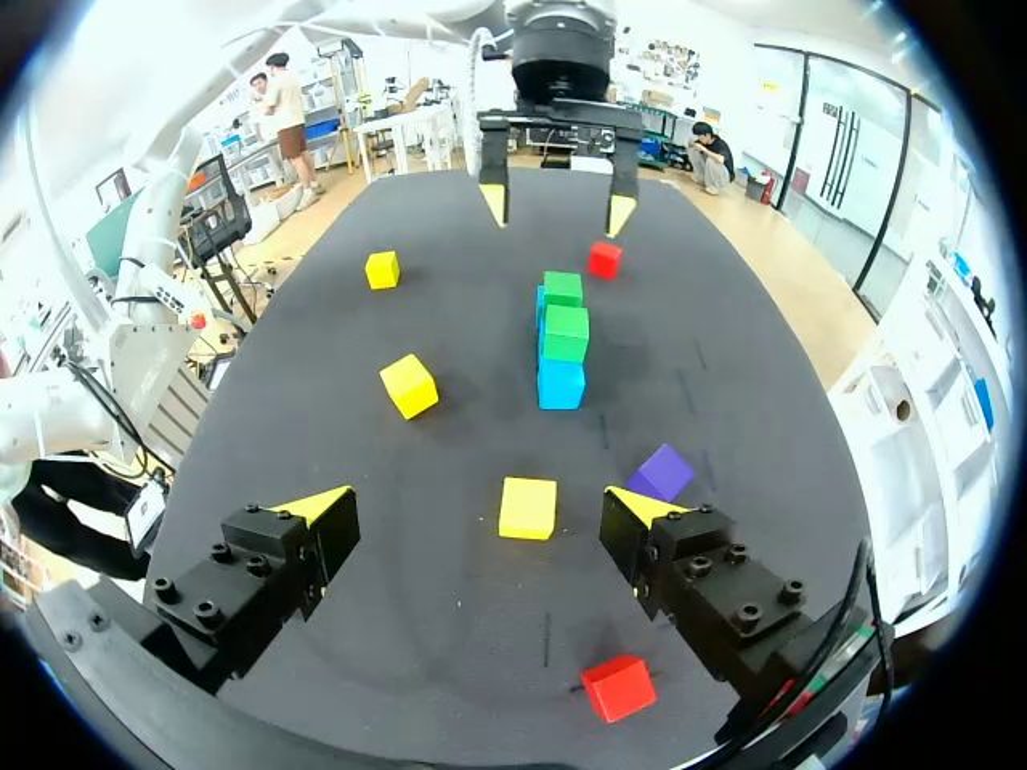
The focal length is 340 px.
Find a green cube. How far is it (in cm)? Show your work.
Location: (565, 344)
Opposite edges: (544, 331), (587, 336)
Apparent size = √((587 − 544)² + (336 − 331)²) = 43 px
True size ≈ 3.0 cm
Depth = focal length × true size ÷ apparent size = 340 × 3.0 ÷ 43 = 23.7 cm
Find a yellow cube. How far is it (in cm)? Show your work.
Location: (408, 380)
Opposite edges: (396, 361), (424, 410)
Apparent size = √((424 − 396)² + (410 − 361)²) = 56 px
True size ≈ 4.2 cm
Depth = focal length × true size ÷ apparent size = 340 × 4.2 ÷ 56 = 25.5 cm
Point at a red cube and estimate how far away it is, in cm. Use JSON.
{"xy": [604, 260], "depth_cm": 34.7}
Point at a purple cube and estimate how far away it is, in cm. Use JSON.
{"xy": [665, 474], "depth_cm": 18.4}
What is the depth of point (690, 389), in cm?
26.0
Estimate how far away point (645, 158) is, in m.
3.112
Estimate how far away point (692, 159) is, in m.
2.768
